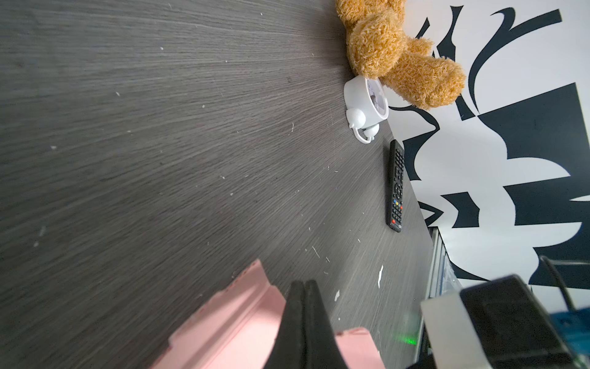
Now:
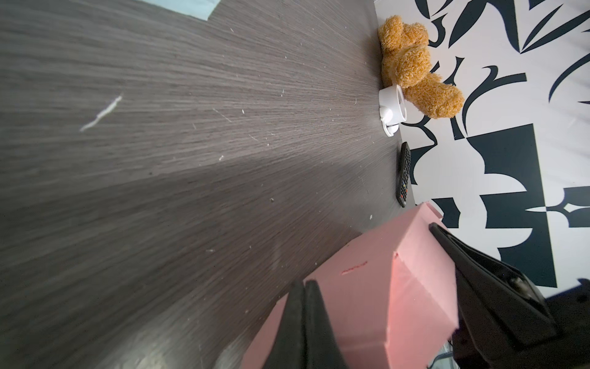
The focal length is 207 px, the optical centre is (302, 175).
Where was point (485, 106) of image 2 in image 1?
[501, 68]
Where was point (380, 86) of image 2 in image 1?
[346, 76]
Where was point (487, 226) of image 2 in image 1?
[516, 223]
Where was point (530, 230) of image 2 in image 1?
[579, 224]
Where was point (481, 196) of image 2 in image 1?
[506, 188]
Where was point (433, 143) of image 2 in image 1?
[434, 128]
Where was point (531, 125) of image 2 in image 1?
[572, 86]
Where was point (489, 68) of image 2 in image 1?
[501, 14]
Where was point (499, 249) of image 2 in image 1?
[536, 249]
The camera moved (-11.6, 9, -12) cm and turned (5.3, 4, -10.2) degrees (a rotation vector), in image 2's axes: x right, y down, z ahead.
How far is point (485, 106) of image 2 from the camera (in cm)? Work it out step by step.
Match in image 1: (501, 68)
Lens distortion: small, but non-square pixels can throw off triangulation
Depth ≈ 56.2 cm
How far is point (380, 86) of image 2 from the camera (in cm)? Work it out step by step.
Match in image 1: (346, 76)
Lens distortion: small, but non-square pixels can throw off triangulation
Depth ≈ 52.2 cm
